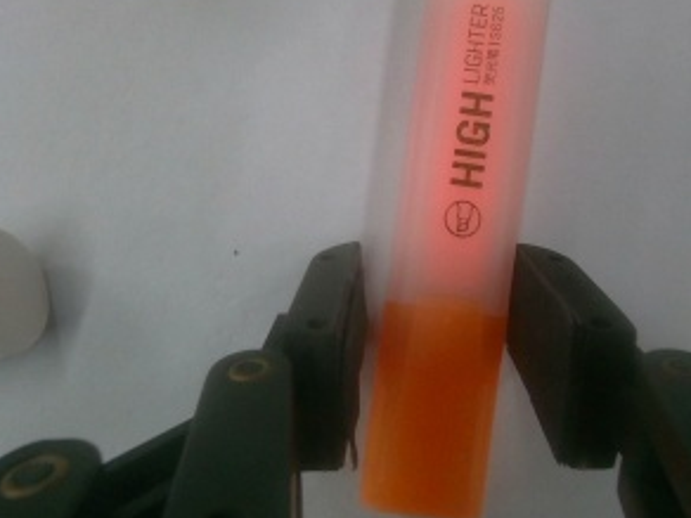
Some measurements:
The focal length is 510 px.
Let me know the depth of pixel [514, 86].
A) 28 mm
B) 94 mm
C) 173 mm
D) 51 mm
B) 94 mm
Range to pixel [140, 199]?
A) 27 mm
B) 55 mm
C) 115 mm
C) 115 mm
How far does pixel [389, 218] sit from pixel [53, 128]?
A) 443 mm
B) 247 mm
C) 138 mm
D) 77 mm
D) 77 mm
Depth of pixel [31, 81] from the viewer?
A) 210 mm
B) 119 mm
B) 119 mm
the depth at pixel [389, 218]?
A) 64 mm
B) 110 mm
B) 110 mm
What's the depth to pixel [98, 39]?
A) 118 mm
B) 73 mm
A) 118 mm
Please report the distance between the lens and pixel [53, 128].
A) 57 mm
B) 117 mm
B) 117 mm
